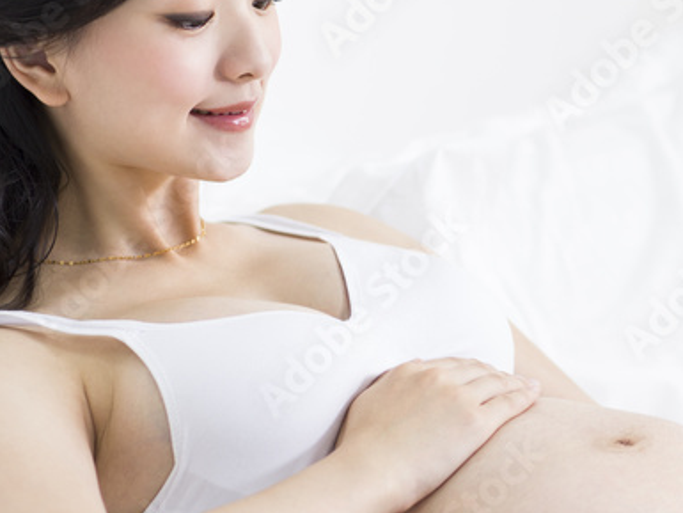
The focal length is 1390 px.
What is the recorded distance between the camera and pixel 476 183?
60.3 inches

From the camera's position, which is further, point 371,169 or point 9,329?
point 371,169

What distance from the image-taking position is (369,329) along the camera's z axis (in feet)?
3.68

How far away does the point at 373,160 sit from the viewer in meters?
1.58

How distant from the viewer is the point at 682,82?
68.5 inches

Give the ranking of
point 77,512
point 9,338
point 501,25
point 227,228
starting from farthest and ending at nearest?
point 501,25 → point 227,228 → point 9,338 → point 77,512

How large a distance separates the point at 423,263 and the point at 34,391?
37 cm

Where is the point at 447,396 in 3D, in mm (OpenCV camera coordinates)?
(78, 103, 1014)

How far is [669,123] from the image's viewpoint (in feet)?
5.51

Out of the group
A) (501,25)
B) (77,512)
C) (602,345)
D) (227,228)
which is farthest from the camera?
(501,25)

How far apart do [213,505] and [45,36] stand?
38 centimetres

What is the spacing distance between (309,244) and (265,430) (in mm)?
265

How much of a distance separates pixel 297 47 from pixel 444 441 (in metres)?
1.00

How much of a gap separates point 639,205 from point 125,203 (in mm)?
653

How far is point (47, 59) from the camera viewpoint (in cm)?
114

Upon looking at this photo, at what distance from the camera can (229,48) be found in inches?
43.5

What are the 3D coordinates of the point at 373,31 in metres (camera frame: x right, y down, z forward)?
(0.05, -0.32, 1.98)

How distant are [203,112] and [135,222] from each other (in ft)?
0.48

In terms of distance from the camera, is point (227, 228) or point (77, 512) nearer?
point (77, 512)

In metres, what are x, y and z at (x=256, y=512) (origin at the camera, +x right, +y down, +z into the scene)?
(-0.05, 0.16, 0.89)

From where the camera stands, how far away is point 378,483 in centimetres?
94

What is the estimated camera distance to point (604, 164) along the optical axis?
1.62m

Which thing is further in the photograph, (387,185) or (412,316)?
(387,185)
